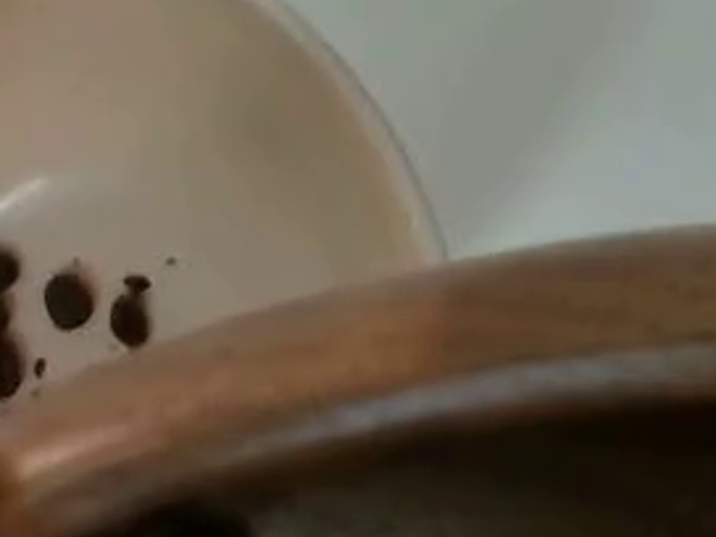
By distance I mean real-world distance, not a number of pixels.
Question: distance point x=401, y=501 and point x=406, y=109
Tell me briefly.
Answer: 263 mm or so.

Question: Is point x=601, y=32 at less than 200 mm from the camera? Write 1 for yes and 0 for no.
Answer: 0

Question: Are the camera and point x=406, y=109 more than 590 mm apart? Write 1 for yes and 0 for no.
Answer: 0

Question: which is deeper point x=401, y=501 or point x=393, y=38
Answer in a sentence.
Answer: Point x=393, y=38 is the more distant one.

